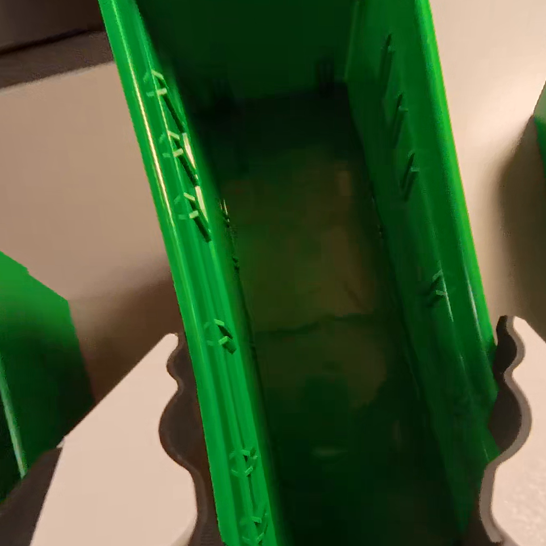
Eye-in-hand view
How far is the surface at (43, 319) from me, looking through this camera, in cm? ~30.9 cm.
Estimate how far from the lens the surface at (460, 379) is. I need it in cm. ~14.9 cm.
Which object, the surface at (373, 442) or the surface at (232, 54), has more distance to the camera? The surface at (232, 54).
what's the real distance the surface at (382, 514) to the surface at (460, 379)
I need it in cm. ~9.5 cm.
Is it the surface at (141, 348) or the surface at (382, 514) that's farther from the camera? The surface at (141, 348).
